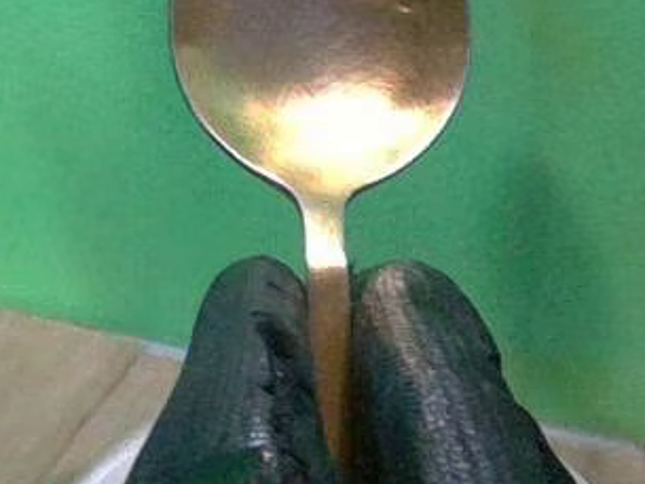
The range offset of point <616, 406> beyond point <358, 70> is 0.188 m.
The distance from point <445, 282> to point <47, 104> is 0.265 m.
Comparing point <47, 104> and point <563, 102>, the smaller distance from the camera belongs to point <563, 102>.
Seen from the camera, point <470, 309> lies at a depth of 0.094 m.
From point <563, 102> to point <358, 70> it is 0.150 m.
